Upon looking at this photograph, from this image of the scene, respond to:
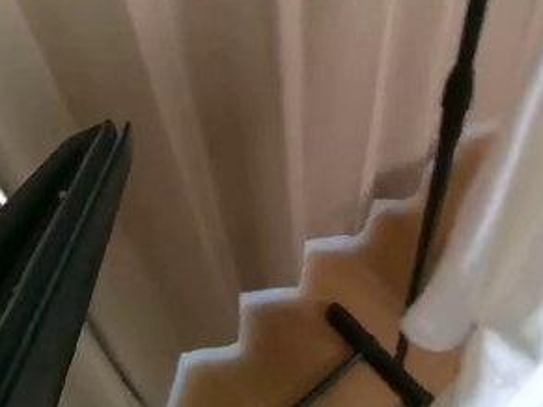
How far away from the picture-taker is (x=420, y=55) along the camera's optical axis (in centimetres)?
116.6

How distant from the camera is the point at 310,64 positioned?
1.036 metres

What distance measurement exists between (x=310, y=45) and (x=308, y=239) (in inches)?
21.97

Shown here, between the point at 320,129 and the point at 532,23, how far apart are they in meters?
0.646

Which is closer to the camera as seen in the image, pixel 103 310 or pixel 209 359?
pixel 103 310

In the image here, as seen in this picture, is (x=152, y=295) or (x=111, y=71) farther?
(x=152, y=295)

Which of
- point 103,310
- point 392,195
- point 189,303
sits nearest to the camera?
point 103,310

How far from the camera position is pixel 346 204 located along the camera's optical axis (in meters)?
1.376

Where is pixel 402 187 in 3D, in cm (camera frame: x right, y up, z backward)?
(32.5, 4.0, -150.0)

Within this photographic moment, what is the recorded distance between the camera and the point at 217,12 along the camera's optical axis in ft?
2.615

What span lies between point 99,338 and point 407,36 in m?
0.746

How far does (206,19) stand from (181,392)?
0.843m

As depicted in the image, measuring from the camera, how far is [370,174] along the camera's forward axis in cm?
133.4

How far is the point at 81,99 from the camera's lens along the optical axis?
74.4 centimetres

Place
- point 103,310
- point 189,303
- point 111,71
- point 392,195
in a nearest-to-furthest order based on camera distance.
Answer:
point 111,71 → point 103,310 → point 189,303 → point 392,195

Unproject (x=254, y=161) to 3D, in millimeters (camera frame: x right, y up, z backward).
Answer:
(-28, 73, -1051)

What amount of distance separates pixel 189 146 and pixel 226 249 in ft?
1.120

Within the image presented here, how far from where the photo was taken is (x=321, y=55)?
1024 millimetres

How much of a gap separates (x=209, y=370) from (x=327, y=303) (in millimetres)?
303

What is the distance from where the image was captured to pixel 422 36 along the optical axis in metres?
1.127

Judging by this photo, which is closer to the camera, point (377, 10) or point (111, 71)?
point (111, 71)

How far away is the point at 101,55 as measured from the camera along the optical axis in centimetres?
70.4

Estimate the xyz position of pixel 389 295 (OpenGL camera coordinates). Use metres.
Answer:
(0.277, -0.215, -1.434)
